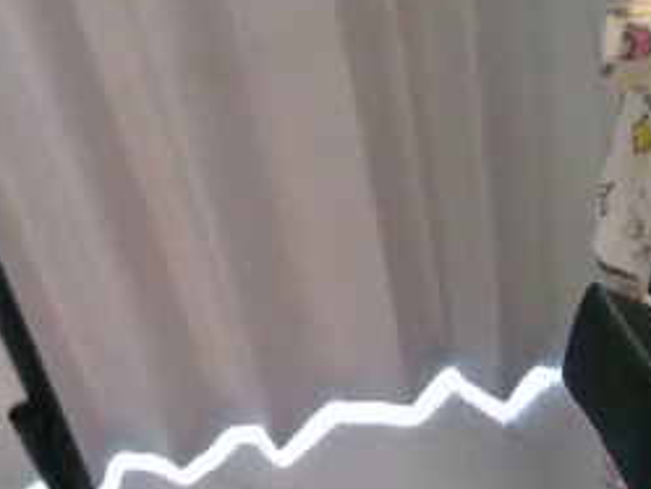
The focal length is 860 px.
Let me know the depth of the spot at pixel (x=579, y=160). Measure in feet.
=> 4.6 feet.
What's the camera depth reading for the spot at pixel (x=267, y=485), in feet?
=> 4.8 feet.
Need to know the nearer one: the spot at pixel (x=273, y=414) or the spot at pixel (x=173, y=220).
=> The spot at pixel (x=173, y=220).
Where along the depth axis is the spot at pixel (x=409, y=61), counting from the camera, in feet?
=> 4.2 feet.
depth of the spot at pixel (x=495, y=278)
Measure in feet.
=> 4.9 feet.
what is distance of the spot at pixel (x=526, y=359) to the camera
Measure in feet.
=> 5.3 feet.
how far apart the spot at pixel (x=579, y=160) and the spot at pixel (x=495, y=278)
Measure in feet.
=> 0.7 feet.
